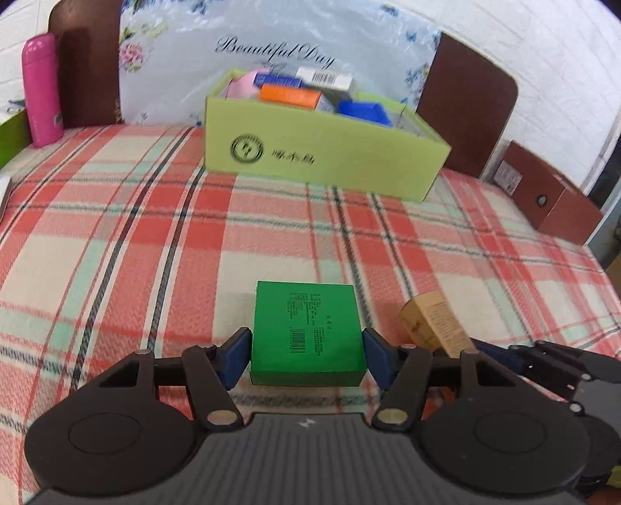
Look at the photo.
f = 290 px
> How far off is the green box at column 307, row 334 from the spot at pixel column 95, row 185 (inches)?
~10.9 inches
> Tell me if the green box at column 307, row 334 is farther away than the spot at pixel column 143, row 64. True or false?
false
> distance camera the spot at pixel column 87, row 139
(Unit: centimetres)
~30.5 centimetres
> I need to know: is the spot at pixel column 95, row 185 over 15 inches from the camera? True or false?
false
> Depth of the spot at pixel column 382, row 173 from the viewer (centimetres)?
~31.5 centimetres
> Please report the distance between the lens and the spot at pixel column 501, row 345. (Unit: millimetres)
~225 millimetres
